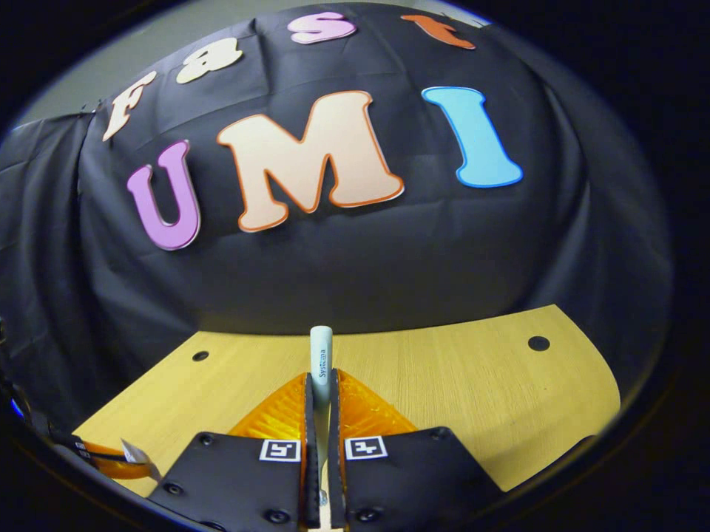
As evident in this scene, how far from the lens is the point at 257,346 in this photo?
56.4cm

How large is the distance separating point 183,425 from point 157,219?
560 mm

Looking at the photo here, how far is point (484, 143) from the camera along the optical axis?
38.1 centimetres

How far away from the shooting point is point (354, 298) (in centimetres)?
53.9

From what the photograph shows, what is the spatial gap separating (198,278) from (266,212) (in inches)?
10.98

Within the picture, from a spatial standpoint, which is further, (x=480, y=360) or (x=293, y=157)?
(x=293, y=157)

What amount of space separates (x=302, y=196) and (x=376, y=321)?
0.366 m

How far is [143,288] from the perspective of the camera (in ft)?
1.514

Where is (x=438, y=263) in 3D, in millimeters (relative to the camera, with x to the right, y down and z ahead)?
(181, -7, 488)

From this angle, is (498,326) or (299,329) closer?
(498,326)

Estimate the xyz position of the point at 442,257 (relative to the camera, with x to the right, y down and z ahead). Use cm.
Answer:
(18.8, -2.1, 48.2)

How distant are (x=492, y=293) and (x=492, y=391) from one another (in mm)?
273

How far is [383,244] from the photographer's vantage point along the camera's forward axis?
48.7cm

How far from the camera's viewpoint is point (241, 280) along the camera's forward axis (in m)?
0.547

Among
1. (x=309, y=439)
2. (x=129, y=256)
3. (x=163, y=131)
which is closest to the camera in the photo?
(x=309, y=439)

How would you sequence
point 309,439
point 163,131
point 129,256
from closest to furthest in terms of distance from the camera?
point 309,439 → point 163,131 → point 129,256

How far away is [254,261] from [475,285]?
0.523 m

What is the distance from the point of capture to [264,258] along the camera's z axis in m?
0.522

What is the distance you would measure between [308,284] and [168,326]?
46.4 centimetres

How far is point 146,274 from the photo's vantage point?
460mm

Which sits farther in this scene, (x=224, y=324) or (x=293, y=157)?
(x=224, y=324)

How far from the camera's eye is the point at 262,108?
15.60 inches

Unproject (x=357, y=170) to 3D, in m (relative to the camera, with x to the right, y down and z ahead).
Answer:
(0.011, -0.218, 0.442)
